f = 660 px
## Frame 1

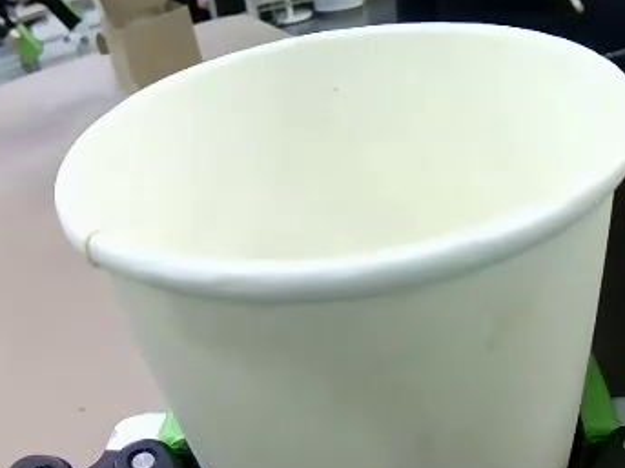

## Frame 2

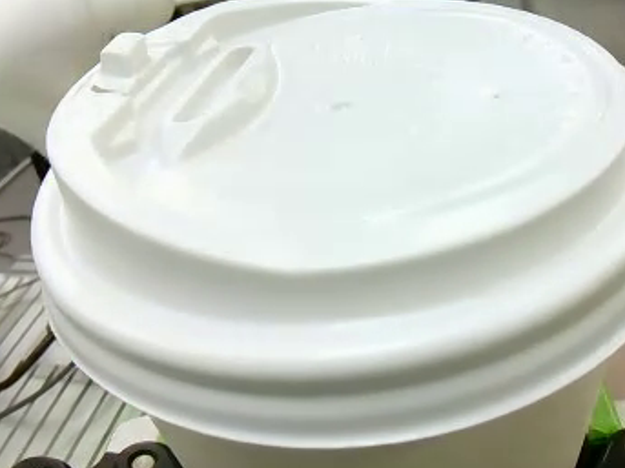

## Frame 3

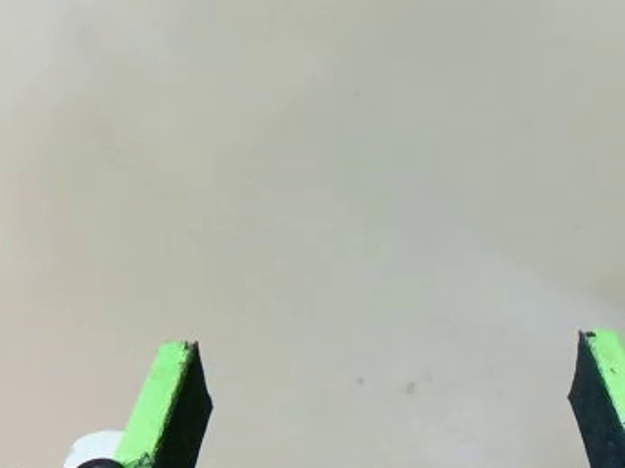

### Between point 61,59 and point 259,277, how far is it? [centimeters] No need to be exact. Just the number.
30

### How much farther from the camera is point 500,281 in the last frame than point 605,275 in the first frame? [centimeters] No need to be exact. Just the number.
17

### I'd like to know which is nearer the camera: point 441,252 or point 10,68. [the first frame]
point 441,252

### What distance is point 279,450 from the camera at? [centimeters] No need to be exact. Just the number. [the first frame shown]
8

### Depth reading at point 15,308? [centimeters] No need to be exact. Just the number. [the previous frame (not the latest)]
84

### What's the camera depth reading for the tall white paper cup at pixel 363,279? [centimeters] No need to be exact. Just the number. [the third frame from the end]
6

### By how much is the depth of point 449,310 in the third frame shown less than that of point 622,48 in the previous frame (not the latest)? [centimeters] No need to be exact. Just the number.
233

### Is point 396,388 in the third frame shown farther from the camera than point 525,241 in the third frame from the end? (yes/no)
Yes

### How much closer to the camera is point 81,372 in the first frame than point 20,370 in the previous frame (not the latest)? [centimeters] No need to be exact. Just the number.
35

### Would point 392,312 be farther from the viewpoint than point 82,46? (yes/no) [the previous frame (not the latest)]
No

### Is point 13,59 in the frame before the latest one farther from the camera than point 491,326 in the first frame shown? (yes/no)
Yes

